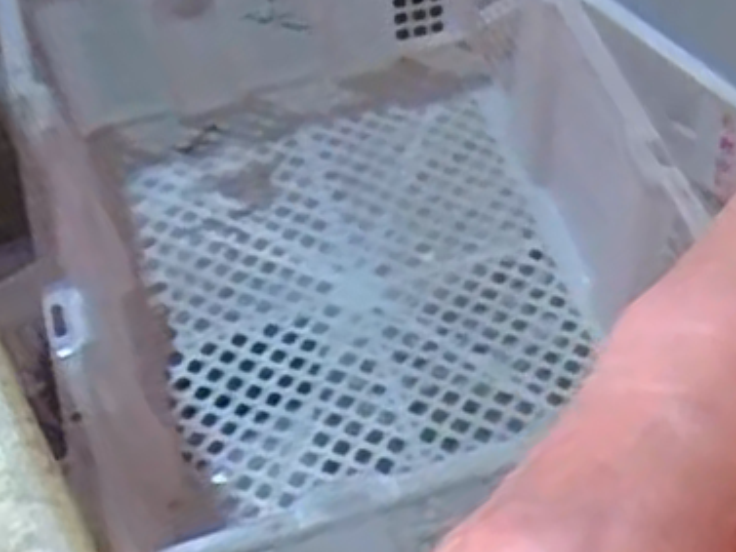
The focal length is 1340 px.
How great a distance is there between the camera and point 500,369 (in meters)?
0.85

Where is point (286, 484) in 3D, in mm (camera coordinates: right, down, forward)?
(-48, 123, 815)

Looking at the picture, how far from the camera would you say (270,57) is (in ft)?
3.25

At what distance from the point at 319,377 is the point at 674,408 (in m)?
0.56

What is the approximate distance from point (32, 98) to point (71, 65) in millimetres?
118

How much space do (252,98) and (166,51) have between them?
0.07 meters

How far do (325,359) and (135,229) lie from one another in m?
0.18

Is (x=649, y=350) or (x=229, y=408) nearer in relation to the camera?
(x=649, y=350)

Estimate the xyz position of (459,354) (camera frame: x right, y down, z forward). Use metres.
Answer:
(0.059, 0.049, 0.856)

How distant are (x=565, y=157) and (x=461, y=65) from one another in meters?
0.16

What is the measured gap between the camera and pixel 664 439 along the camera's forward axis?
0.972 feet

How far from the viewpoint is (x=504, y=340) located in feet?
2.83

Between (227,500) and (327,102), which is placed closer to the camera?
(227,500)

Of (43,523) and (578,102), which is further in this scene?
(578,102)

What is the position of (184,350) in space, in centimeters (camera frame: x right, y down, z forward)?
(-11.7, 4.7, 88.6)

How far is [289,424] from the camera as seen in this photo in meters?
0.84

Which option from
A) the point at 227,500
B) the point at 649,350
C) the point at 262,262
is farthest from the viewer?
the point at 262,262

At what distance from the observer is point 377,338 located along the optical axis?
2.868 feet

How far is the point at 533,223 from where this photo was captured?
0.92 meters

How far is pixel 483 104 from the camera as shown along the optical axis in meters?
0.99

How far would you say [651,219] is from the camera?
768 millimetres

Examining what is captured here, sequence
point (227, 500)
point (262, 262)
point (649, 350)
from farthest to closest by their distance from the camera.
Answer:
point (262, 262) → point (227, 500) → point (649, 350)

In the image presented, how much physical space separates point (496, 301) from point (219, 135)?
0.25 metres
